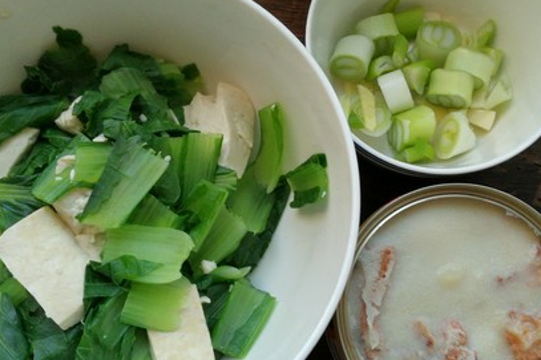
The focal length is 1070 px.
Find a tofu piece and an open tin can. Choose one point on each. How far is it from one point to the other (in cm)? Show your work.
Tofu piece: at (47, 263), depth ≈ 39.8 cm
Open tin can: at (460, 314), depth ≈ 43.7 cm
Offset across the image ≈ 16.1 cm
Depth offset = 43.7 - 39.8 = 3.9 cm
Distance = sqrt(offset across the image^2 + depth offset^2) = sqrt(16.1^2 + 3.9^2) = 16.6 cm
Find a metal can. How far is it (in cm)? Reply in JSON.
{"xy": [356, 314], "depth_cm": 43.1}
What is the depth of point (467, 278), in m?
0.439
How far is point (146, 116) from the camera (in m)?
0.424
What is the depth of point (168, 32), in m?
0.427
